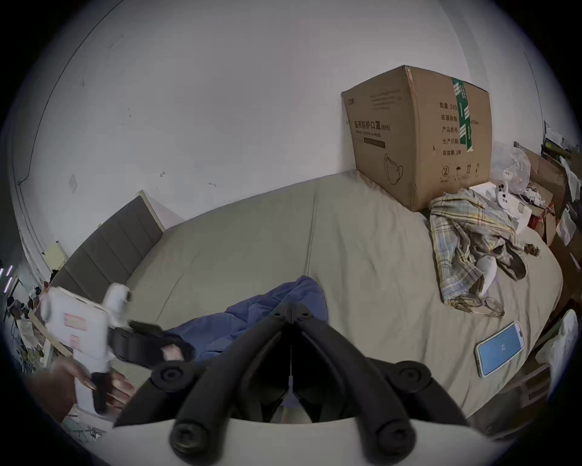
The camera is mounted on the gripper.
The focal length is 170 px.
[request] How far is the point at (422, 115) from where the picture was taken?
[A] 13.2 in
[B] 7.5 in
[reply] [A] 13.2 in
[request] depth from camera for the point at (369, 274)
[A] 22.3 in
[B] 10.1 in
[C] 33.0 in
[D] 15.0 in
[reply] [D] 15.0 in
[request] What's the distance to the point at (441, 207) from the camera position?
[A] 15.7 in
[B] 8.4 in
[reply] [A] 15.7 in
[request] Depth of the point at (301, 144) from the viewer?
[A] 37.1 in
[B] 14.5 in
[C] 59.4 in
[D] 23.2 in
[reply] [A] 37.1 in
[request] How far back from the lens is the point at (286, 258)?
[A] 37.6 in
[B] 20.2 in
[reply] [B] 20.2 in
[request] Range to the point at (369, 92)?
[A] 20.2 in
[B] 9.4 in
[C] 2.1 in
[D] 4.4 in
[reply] [A] 20.2 in
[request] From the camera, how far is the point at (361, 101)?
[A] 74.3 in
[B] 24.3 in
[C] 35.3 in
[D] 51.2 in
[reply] [B] 24.3 in
